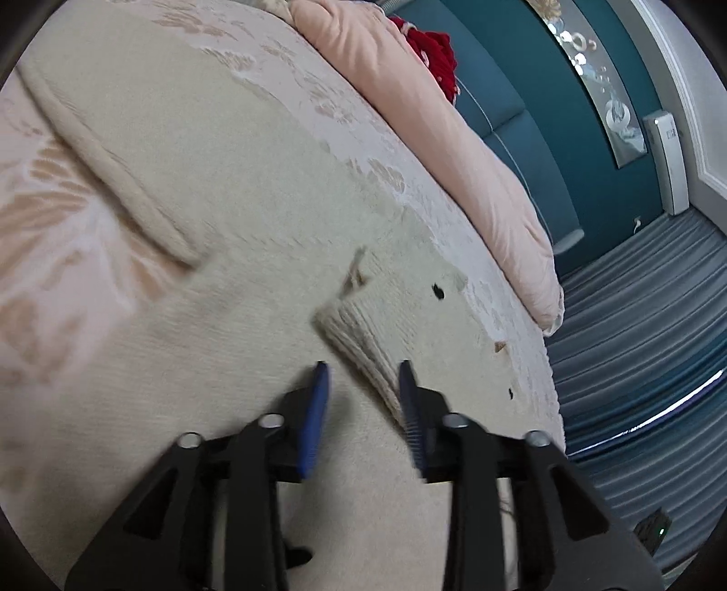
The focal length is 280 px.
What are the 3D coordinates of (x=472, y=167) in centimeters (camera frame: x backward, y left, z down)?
(-69.1, -30.9, -36.1)

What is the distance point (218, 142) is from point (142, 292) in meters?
0.117

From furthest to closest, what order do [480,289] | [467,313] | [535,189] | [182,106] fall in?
1. [535,189]
2. [480,289]
3. [467,313]
4. [182,106]

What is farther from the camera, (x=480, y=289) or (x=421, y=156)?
(x=421, y=156)

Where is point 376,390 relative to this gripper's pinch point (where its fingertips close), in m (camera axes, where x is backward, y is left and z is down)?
(-0.035, -0.009, 0.024)

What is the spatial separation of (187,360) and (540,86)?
1.972 metres

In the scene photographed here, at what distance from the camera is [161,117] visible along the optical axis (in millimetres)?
112

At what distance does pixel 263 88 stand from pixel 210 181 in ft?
0.573

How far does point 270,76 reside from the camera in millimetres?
242

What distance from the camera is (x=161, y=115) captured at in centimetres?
11.2

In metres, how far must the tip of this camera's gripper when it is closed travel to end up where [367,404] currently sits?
0.039

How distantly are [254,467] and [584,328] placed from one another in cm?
215.4

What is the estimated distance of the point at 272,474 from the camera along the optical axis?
0.061 meters

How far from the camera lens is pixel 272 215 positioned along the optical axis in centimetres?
16.1

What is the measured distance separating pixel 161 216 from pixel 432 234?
374 mm

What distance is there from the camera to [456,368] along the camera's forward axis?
0.819 ft

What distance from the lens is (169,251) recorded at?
10.1 centimetres

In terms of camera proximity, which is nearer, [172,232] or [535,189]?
[172,232]

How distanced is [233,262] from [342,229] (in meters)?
0.107

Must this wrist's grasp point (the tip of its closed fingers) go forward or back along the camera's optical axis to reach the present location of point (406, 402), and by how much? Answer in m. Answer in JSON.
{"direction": "back", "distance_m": 0.031}

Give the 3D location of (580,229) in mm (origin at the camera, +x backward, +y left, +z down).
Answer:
(-1594, -1636, -496)

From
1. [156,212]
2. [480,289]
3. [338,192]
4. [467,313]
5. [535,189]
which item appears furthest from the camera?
[535,189]

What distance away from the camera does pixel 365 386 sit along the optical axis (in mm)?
161

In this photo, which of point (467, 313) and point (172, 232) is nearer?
point (172, 232)

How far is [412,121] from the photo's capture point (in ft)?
1.934

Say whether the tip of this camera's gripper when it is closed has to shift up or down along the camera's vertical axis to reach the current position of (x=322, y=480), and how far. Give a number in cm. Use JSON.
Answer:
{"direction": "down", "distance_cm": 5.1}

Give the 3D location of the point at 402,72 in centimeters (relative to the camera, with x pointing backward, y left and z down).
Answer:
(-53.4, -10.0, -56.1)
